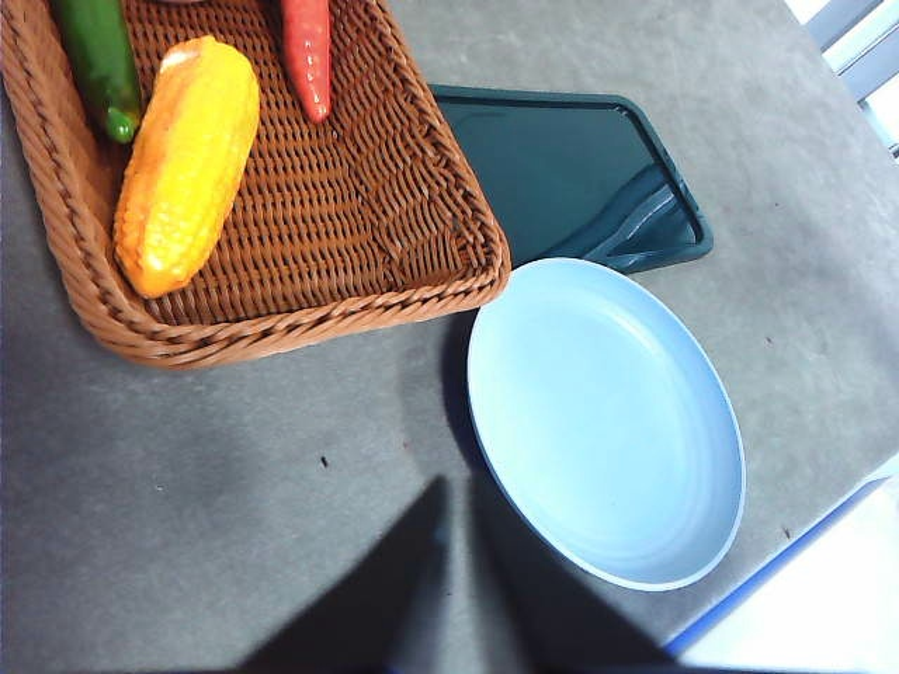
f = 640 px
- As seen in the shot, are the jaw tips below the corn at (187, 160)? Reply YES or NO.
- YES
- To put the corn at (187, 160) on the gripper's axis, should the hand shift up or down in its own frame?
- up
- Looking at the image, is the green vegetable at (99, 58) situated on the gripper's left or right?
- left
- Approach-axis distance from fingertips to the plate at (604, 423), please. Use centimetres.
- 25.1 cm
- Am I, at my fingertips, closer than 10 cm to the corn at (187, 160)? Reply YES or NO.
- NO
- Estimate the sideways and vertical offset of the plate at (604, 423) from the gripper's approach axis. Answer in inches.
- 3.5 in right / 4.7 in down
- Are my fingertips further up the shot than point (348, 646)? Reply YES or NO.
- YES
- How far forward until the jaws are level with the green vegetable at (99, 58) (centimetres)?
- 22.4 cm
